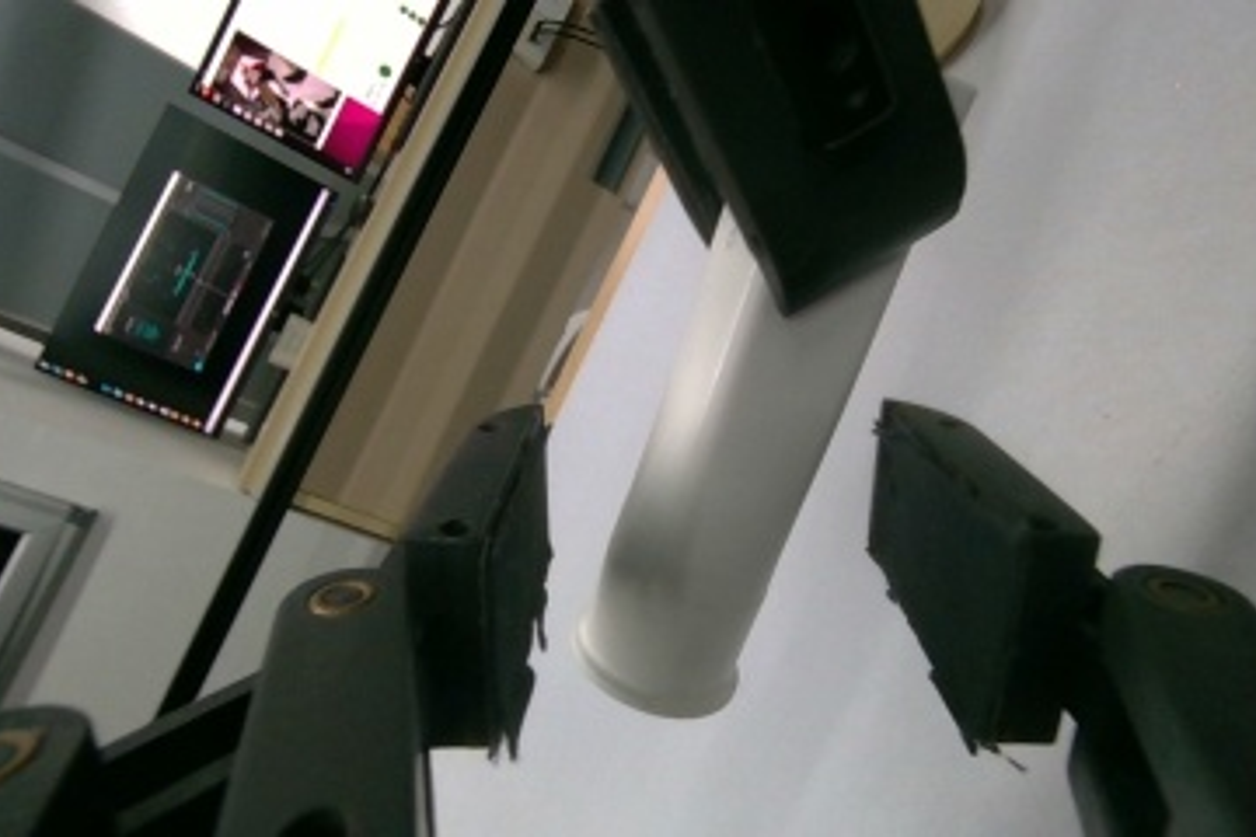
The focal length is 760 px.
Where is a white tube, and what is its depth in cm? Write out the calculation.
Location: (769, 367)
Endpoints: (652, 441), (803, 493)
Size in pixels = √((803 - 652)² + (493 - 441)²) = 160 px
True size ≈ 2.1 cm
Distance = focal length × true size / size in pixels = 760 × 2.1 / 160 = 10.0 cm
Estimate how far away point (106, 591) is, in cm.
128.1
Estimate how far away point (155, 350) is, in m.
1.65
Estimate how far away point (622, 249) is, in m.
0.54
